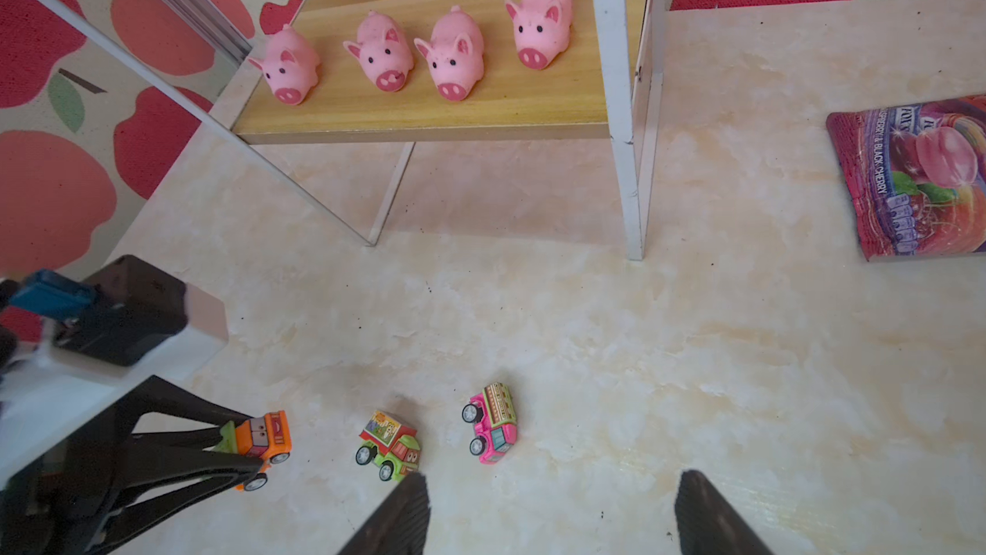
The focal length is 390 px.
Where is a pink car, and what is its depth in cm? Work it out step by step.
Position in the image: (489, 410)
Edges: (474, 427), (516, 418)
Size in the image = √((516 − 474)² + (427 − 418)²) = 43 px
Real size ≈ 3.2 cm
Depth = focal length × real size / size in the image = 390 × 3.2 / 43 = 29.0 cm
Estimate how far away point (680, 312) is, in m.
0.314
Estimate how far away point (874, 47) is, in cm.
36.2
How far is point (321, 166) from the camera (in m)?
0.500
